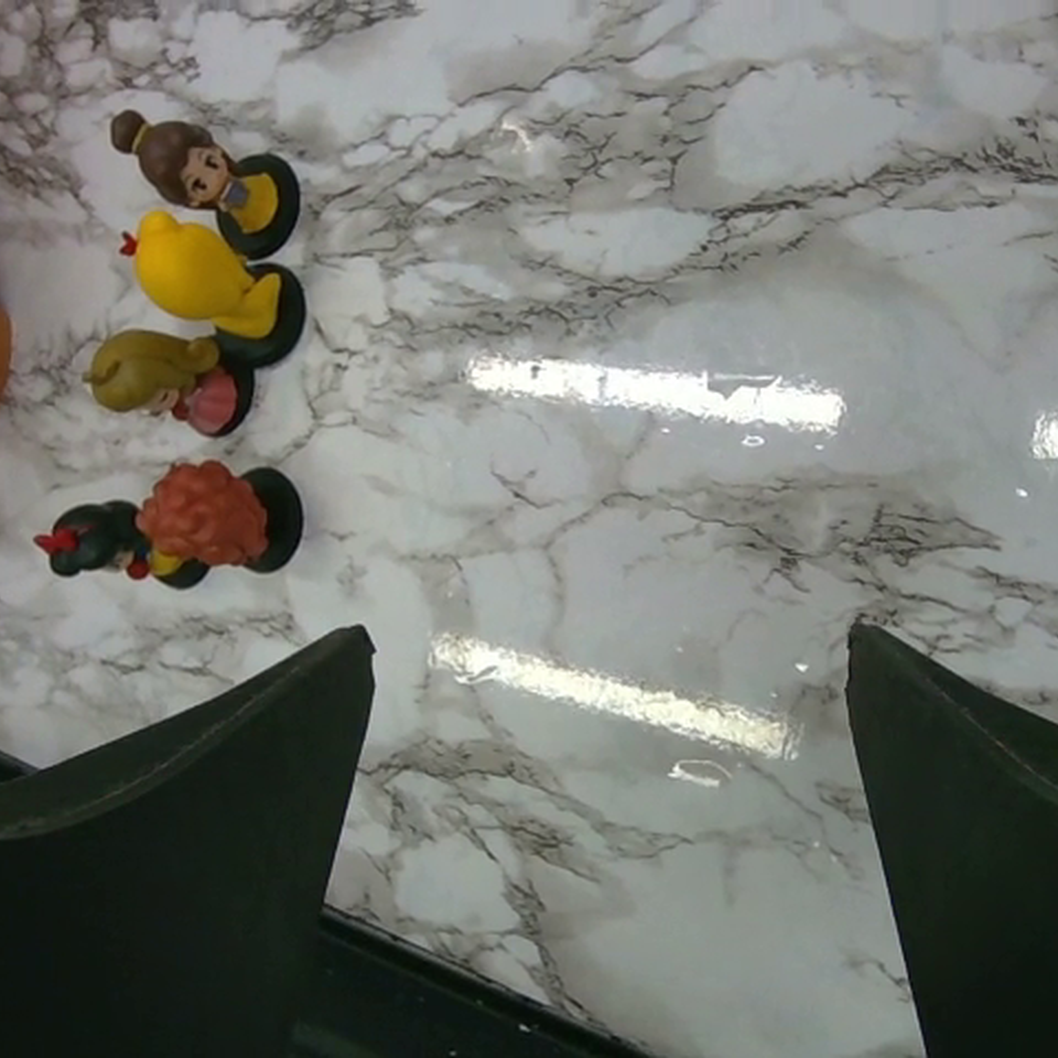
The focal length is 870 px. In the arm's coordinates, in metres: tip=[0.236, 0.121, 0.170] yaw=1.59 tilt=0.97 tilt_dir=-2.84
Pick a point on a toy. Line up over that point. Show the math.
Toy: at (254, 197)
Spot straight below the gripper: (800, 607)
Gap right in the picture ≈ -0.223 m
Gap up in the picture ≈ 0.174 m
Picture right, in the arm's axes = (cos(yaw), sin(yaw)) = (cos(1.59), sin(1.59)) = (-0.019, 1.000)
Picture up, in the arm's axes = (-sin(yaw), cos(yaw)) = (-1.000, -0.019)
Move = gap right × picture right + gap up × picture up = -0.223 × (-0.019, 1.000) + 0.174 × (-1.000, -0.019) = (-0.170, -0.226) m
Goal = tip + move = (0.236, 0.121) + (-0.170, -0.226) = (0.066, -0.105) m
Length of the move = √((-0.170)² + (-0.226)²) = 0.283 m
Lined up before moving (within 0.02 m)? 0.283 ≥ 0.02, so no
